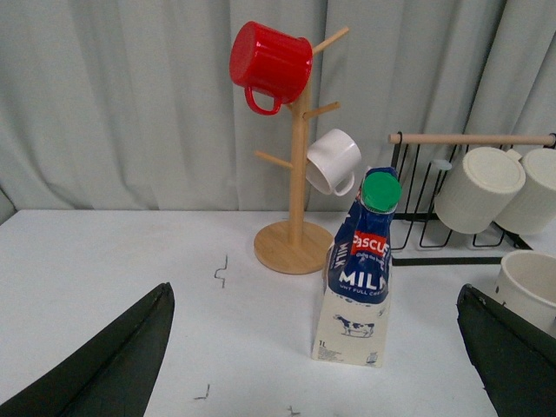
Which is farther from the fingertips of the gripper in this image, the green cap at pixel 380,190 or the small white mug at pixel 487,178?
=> The small white mug.
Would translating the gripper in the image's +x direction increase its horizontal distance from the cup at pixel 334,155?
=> No.
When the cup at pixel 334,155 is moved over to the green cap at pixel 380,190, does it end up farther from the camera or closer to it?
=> Closer.
